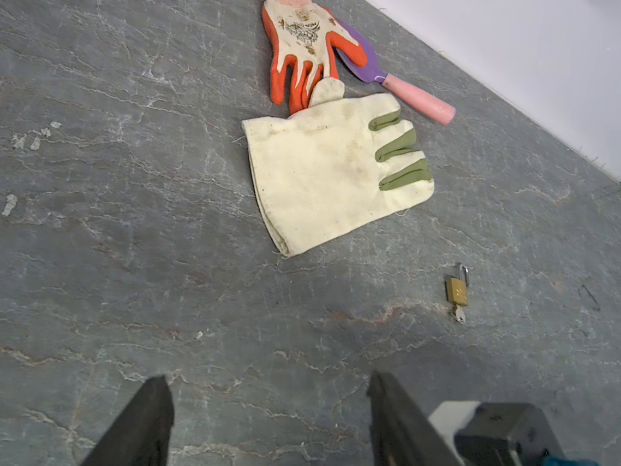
> Quick one: gripper-relative move to the orange glove near (305,33), all three components? Answer in a sentence.
You'd move 5.7 cm right, 4.5 cm up and 41.2 cm forward.
> Determine the axial distance between the fingertips and the beige glove near (338,165). Tell me briefly.
Still 30.9 cm.
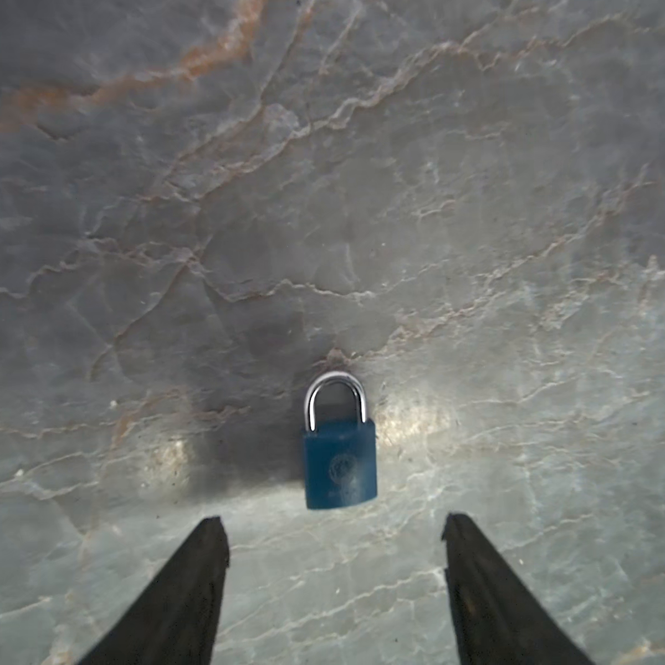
> Quick one: gripper-relative move to the blue padlock, all three components? Answer in a sentence.
You'd move 0.5 cm right, 0.3 cm up and 3.0 cm forward.
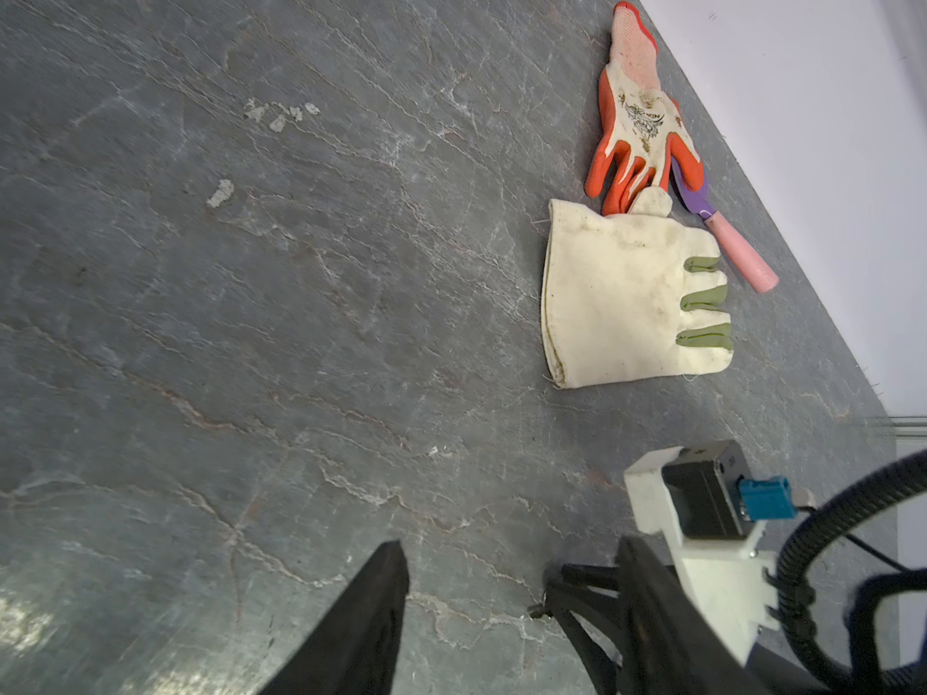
> Quick one: gripper-relative move to the orange glove, all three components? Answer in a sentence.
You'd move 13.4 cm right, 9.6 cm up and 35.2 cm forward.
